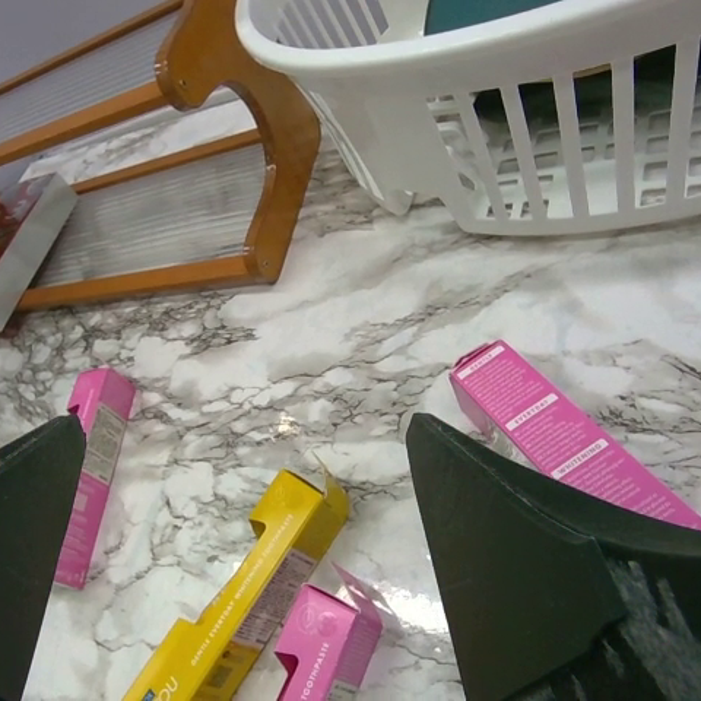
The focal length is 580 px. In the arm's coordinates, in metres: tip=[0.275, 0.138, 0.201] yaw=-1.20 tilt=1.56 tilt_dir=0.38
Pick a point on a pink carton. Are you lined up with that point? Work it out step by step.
Pink carton: pixel (101, 400)
Where the gripper would land if lowered straight down: (438, 607)
Error right in the picture ~ -0.213 m
Error up in the picture ~ 0.170 m
Picture right, in the arm's axes = (cos(yaw), sin(yaw)) = (cos(-1.20), sin(-1.20)) = (0.362, -0.932)
Picture up, in the arm's axes = (-sin(yaw), cos(yaw)) = (0.932, 0.362)
Move = error right * picture right + error up * picture up = -0.213 * (0.362, -0.932) + 0.170 * (0.932, 0.362) = (0.081, 0.260) m
Goal = tip + move = (0.275, 0.138) + (0.081, 0.260) = (0.356, 0.398) m
Distance to move = sqrt(0.081**2 + 0.260**2) = 0.272 m
Lined up (within 0.02 m)? 0.272 >= 0.02, so no
